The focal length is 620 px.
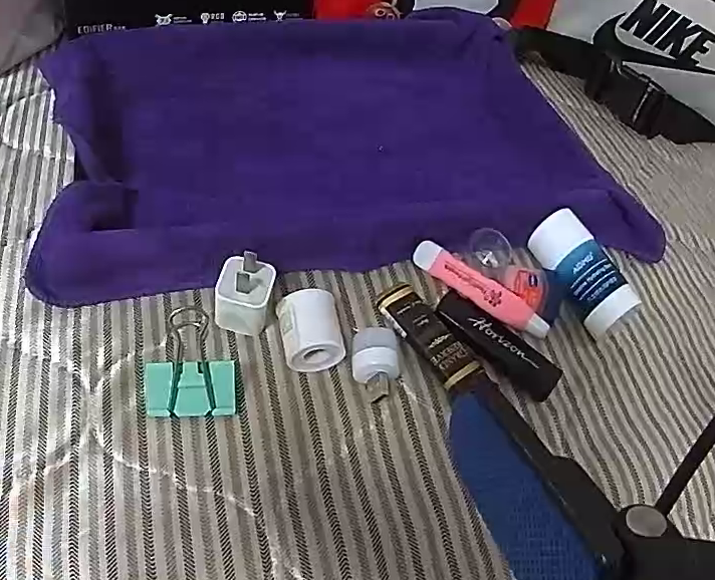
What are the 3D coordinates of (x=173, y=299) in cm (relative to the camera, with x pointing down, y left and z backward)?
(0.6, 9.6, -31.4)

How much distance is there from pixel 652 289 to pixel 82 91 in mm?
398

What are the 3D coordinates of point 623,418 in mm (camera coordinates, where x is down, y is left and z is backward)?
(74, -153, -321)

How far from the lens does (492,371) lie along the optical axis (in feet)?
1.065

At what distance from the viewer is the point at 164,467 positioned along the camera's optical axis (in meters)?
0.259

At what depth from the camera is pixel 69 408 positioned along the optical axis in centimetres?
26.5

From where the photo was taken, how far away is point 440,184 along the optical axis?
1.314 feet

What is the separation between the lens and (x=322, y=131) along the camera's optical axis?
412mm

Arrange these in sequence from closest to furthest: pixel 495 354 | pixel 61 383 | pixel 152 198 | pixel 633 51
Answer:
1. pixel 61 383
2. pixel 495 354
3. pixel 152 198
4. pixel 633 51

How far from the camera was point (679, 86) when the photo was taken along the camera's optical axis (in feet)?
1.671

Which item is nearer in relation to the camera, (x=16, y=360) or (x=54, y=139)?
(x=16, y=360)

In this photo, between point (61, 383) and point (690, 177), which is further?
point (690, 177)

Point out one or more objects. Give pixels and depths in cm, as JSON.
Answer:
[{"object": "pink tube", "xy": [480, 284], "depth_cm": 33.3}, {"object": "white charger plug", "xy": [246, 294], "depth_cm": 29.3}, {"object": "white Nike pouch", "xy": [695, 9], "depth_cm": 46.1}, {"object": "small white adapter", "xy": [377, 354], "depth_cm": 29.3}, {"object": "white tape roll", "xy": [308, 330], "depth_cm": 29.0}, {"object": "purple cloth tray", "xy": [303, 128], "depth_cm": 41.1}]

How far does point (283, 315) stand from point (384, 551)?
0.402 feet

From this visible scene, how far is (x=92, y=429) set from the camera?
10.34 inches

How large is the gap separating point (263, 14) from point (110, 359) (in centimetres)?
32.7

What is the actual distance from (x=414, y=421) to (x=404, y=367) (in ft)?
0.100

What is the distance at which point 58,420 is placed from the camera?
26.0 centimetres
